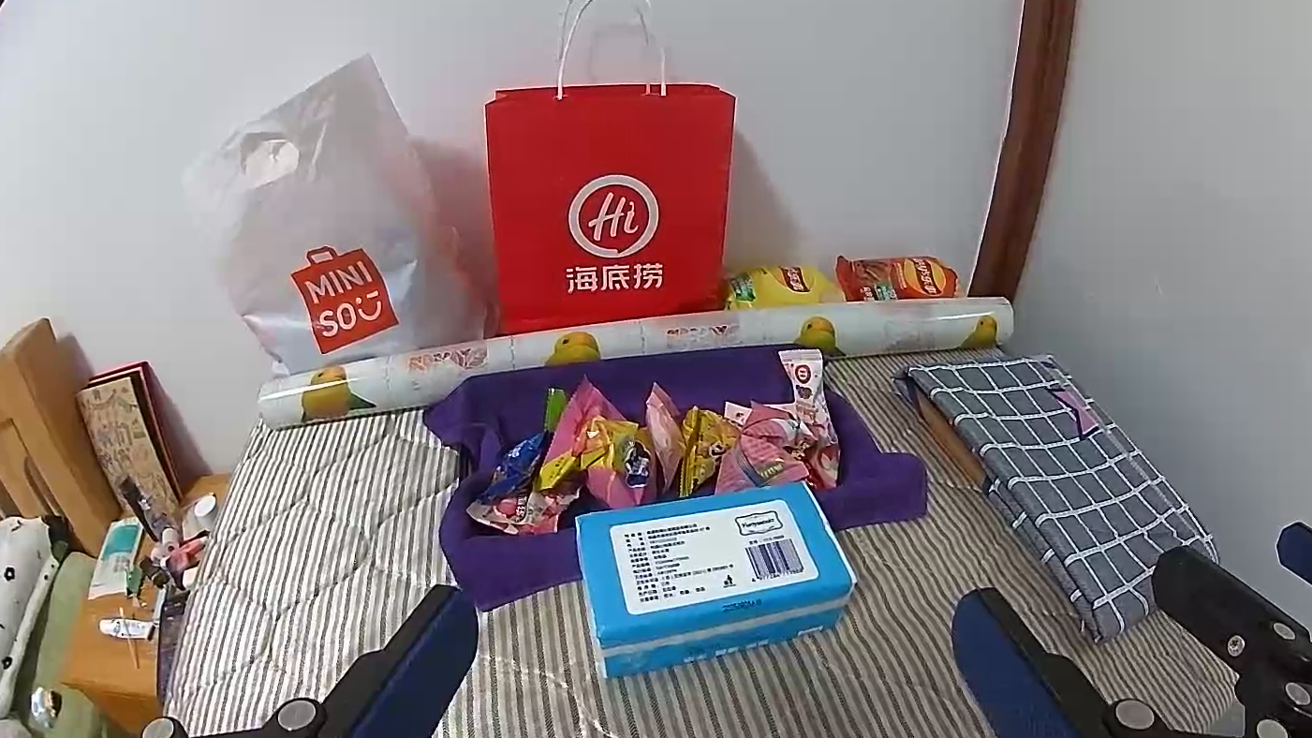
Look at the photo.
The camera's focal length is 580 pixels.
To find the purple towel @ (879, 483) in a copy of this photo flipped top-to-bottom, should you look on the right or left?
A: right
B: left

A

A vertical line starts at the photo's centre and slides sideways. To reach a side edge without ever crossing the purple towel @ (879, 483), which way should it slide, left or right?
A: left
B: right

A

